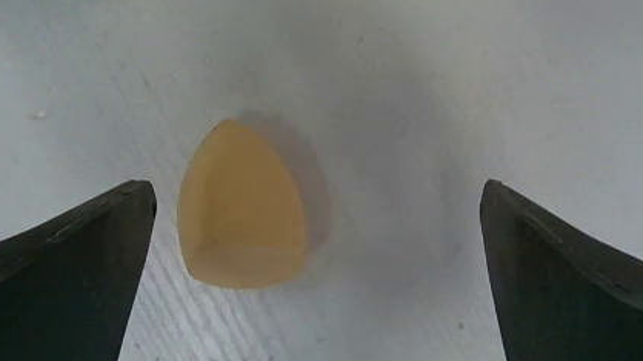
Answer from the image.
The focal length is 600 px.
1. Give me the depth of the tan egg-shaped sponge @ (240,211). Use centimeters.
17.8
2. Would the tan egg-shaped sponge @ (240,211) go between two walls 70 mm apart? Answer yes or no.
Yes
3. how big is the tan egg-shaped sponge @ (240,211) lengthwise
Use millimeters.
56
